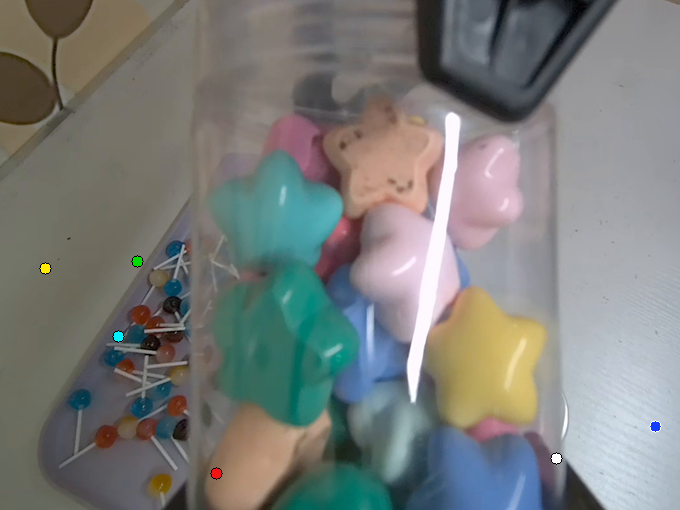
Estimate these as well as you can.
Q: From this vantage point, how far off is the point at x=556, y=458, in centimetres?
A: 6.5
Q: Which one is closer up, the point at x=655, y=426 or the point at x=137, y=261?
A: point at x=655, y=426
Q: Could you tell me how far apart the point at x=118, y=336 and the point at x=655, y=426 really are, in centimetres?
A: 43.2
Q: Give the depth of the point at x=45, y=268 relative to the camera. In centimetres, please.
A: 42.2
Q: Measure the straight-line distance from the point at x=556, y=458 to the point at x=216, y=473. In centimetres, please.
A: 5.0
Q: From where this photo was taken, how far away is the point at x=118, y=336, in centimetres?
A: 38.4
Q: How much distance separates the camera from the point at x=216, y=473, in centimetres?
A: 6.6
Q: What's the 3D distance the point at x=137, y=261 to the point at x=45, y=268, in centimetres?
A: 8.2
